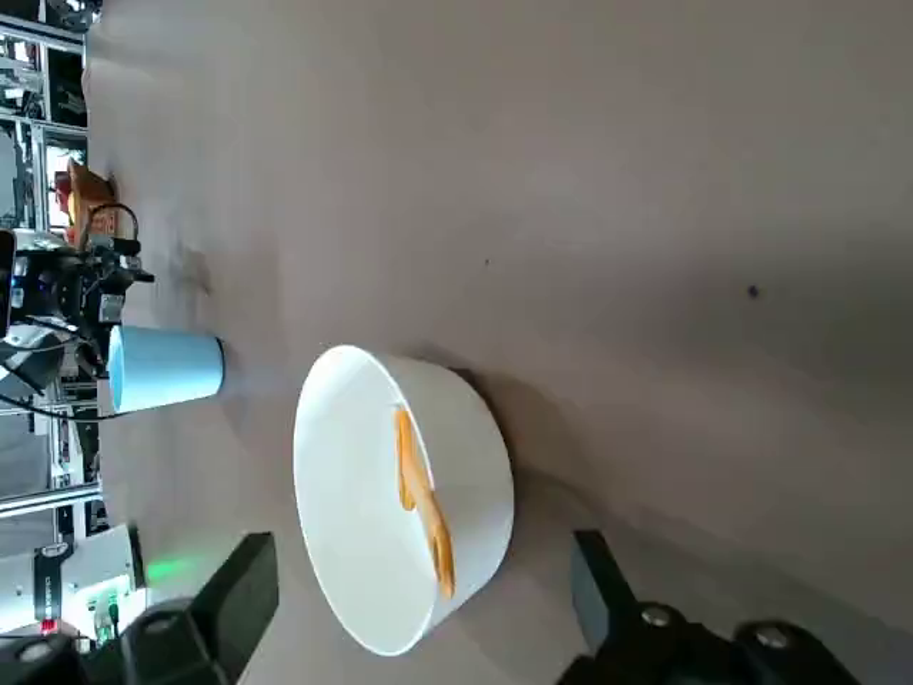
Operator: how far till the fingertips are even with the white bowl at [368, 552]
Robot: I'd say 8.8cm.
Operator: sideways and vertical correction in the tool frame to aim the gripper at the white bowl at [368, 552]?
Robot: You'd move 3.2cm to the left and 5.0cm down.
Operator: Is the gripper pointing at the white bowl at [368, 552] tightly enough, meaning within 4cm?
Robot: No.
